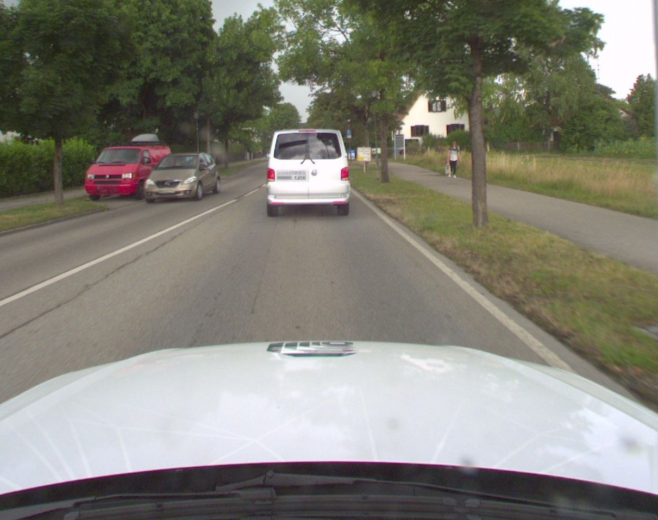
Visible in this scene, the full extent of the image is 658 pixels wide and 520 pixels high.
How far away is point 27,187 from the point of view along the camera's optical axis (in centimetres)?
1943

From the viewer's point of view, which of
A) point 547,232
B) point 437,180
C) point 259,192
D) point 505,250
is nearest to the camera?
point 505,250

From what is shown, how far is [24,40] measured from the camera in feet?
37.5

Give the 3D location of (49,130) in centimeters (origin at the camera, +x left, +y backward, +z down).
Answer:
(719, -1281, -320)

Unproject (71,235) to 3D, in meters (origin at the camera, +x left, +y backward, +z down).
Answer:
(5.16, -10.43, -0.47)

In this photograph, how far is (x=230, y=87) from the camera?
1216 inches

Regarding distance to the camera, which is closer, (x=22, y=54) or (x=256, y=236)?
(x=256, y=236)

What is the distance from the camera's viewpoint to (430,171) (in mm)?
30205

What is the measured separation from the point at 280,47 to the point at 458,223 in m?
11.3

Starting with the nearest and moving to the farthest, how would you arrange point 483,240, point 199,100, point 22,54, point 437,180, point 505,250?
point 505,250 < point 483,240 < point 22,54 < point 437,180 < point 199,100

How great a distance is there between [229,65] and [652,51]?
29721mm

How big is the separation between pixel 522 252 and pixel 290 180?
510cm

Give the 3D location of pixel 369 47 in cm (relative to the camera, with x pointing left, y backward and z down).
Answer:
(-144, -1750, -728)

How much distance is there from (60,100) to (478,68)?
10277mm

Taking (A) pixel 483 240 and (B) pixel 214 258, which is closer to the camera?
(B) pixel 214 258

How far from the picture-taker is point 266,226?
10.7m

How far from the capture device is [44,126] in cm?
1257

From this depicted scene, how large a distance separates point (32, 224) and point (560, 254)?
10920 millimetres

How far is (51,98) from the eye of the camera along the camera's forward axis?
11.7 metres

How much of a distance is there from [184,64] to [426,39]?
2557 centimetres

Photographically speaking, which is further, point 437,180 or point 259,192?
point 437,180

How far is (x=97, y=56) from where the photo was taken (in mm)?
12864

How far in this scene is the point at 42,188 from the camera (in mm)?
20796
